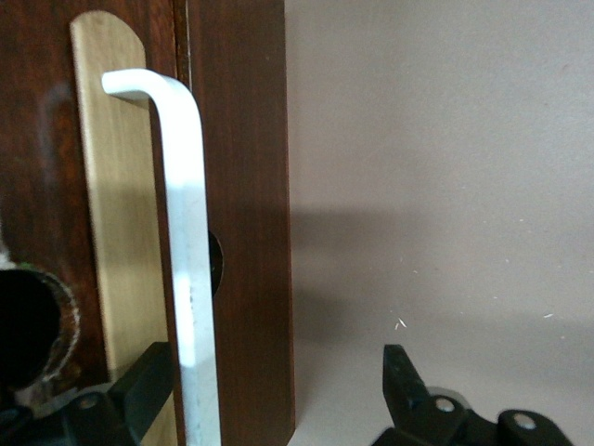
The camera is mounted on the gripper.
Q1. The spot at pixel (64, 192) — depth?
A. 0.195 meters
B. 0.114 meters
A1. B

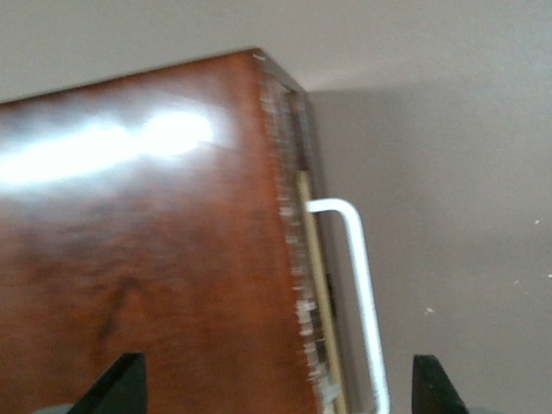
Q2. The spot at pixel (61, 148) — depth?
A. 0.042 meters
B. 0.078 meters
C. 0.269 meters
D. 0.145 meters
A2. C

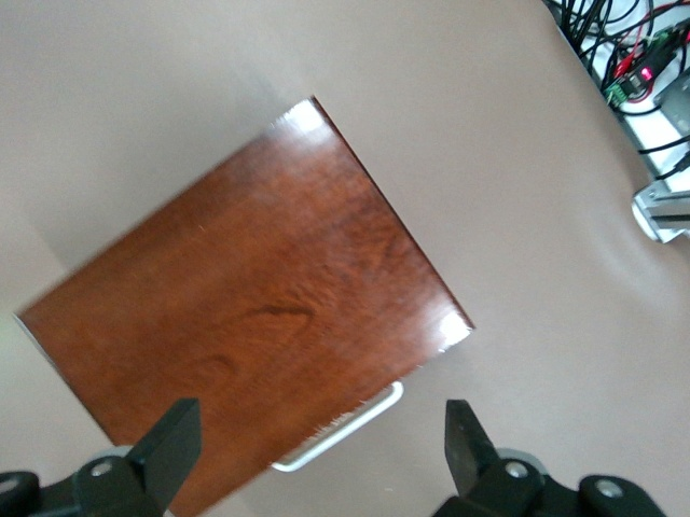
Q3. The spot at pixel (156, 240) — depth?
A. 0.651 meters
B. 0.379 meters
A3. B

